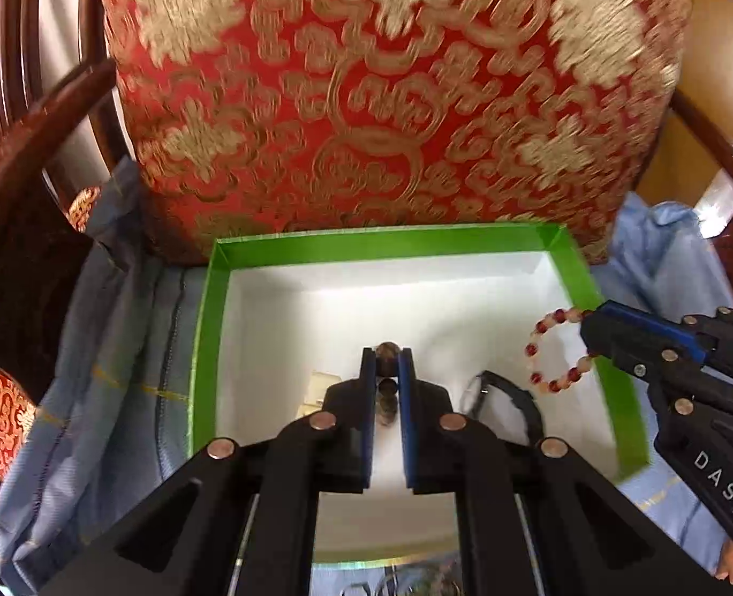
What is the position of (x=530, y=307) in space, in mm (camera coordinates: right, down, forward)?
(146, 10, 268)

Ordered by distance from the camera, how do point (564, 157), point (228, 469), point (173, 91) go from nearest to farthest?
point (228, 469), point (173, 91), point (564, 157)

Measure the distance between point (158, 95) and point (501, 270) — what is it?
0.297m

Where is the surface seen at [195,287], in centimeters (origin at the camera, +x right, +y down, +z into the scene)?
(-15.7, -0.8, 27.3)

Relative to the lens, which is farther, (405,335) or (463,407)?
(405,335)

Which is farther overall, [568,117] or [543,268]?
[543,268]

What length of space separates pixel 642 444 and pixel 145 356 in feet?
1.240

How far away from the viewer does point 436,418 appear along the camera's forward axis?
0.086 m

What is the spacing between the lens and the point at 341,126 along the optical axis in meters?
0.162

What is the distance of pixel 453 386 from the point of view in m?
0.239

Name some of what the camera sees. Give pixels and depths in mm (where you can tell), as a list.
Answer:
- green box (385, 239): 230 mm
- brown bead bracelet (386, 400)

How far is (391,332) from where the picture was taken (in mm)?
261

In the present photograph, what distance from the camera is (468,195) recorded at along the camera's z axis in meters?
0.204

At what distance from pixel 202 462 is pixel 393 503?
0.174m

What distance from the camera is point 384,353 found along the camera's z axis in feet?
0.420

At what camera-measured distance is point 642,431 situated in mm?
145

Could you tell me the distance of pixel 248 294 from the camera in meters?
0.267

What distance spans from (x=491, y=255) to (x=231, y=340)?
0.218 meters
